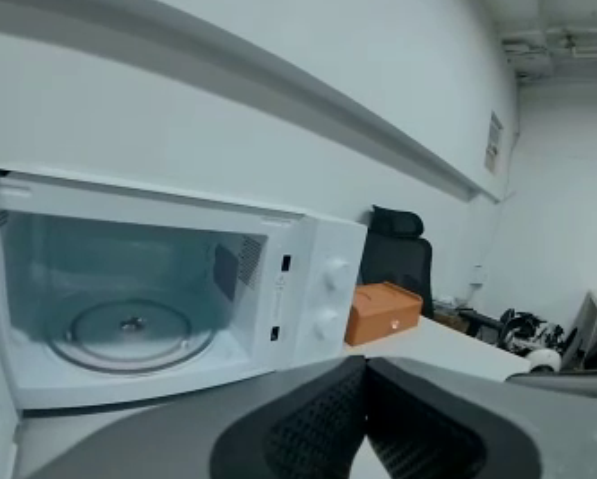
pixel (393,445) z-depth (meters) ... 0.08
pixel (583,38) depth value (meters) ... 1.21
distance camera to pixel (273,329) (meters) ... 0.37
